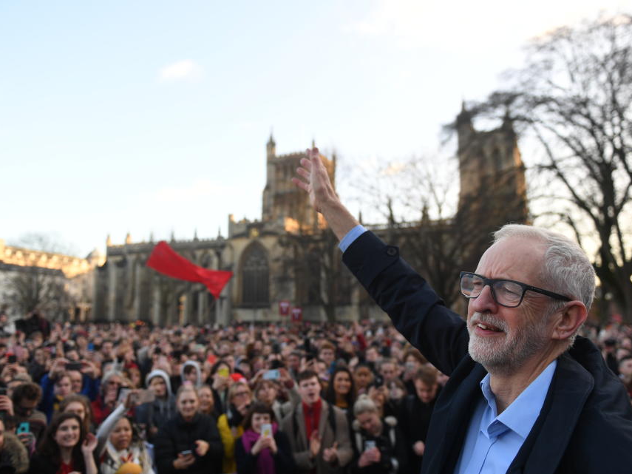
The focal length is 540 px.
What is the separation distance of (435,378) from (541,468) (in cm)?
410

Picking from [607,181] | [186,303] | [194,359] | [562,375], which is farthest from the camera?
[186,303]

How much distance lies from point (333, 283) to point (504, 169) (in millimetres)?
16531

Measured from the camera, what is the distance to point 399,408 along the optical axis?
5.54 metres

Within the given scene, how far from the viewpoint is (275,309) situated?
50023 millimetres

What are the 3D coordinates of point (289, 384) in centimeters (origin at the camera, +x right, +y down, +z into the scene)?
(-35, 195, 709)

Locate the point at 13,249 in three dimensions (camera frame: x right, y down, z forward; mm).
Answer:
(-41298, 1721, 72565)

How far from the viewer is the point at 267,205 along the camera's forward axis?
202ft

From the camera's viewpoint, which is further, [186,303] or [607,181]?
[186,303]

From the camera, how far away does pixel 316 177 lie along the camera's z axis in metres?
2.53

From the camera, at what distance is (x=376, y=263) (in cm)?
228

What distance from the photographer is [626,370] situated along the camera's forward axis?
25.0 ft

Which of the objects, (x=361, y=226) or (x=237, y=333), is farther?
(x=237, y=333)

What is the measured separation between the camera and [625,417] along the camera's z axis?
1.38m

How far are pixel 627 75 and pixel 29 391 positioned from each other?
18.0 m

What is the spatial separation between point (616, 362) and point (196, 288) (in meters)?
50.5

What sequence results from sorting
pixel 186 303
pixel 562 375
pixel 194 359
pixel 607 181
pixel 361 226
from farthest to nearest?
1. pixel 186 303
2. pixel 607 181
3. pixel 194 359
4. pixel 361 226
5. pixel 562 375

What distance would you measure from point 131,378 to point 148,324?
143 feet

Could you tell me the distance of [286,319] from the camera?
4518cm

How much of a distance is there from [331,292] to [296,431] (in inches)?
1164

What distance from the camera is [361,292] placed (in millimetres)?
42617

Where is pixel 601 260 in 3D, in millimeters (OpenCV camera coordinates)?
(12752, 1059, 24327)

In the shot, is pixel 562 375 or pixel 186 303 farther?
pixel 186 303
